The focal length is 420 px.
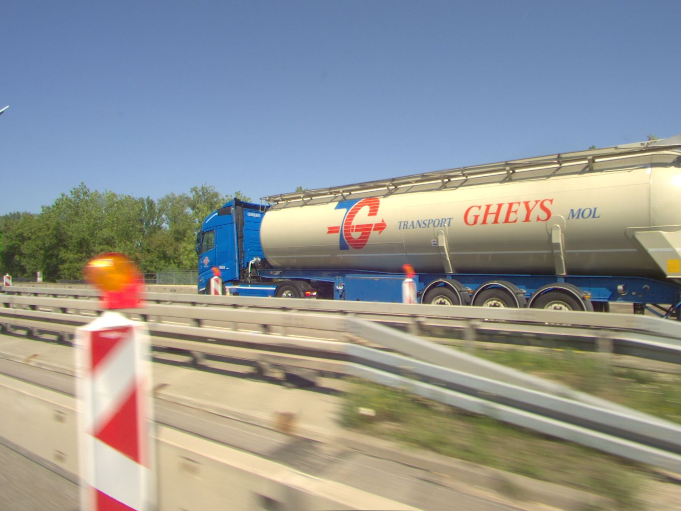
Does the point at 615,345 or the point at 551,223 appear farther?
the point at 551,223

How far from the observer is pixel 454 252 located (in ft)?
32.8

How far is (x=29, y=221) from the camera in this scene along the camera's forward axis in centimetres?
6093

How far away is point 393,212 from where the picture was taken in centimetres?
1094

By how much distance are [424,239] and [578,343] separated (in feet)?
17.7

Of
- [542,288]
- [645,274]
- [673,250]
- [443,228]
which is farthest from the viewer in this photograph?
[443,228]

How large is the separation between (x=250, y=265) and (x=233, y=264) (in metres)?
0.76

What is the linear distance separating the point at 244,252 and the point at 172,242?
103ft

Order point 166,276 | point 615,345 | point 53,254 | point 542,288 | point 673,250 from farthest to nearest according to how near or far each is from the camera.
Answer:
point 53,254, point 166,276, point 542,288, point 673,250, point 615,345

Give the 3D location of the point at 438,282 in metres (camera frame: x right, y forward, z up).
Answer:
(2.53, 10.64, -0.66)

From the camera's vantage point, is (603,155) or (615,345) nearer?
(615,345)

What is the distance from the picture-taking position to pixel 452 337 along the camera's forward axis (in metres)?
6.20

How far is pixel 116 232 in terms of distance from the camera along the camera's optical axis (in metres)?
55.2

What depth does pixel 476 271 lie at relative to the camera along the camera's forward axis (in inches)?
399

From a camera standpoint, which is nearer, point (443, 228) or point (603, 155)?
point (603, 155)

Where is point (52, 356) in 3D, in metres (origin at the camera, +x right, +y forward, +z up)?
(-4.65, 7.01, -1.57)

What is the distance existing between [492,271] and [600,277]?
2314mm

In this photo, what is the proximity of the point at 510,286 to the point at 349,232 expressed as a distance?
458 cm

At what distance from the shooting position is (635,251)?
25.0 ft

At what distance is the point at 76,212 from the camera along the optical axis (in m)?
57.8

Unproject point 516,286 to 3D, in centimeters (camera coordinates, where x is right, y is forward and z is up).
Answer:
(402, 935, -68)

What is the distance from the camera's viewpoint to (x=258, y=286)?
14384 mm

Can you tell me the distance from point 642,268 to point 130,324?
352 inches
